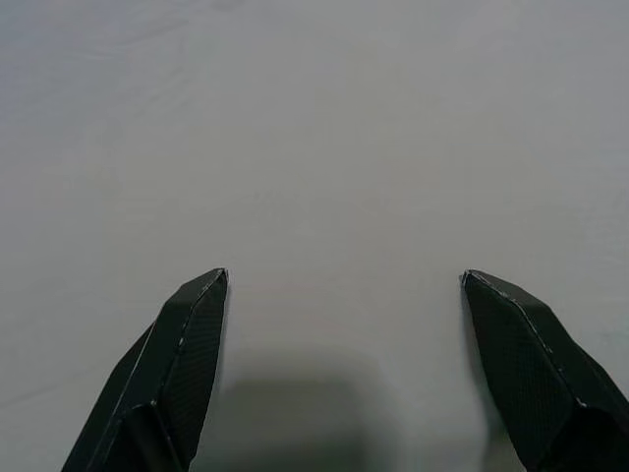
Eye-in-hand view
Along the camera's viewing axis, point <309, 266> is five inches out.
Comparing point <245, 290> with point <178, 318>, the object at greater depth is point <245, 290>.
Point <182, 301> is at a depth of three inches.
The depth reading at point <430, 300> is four inches.
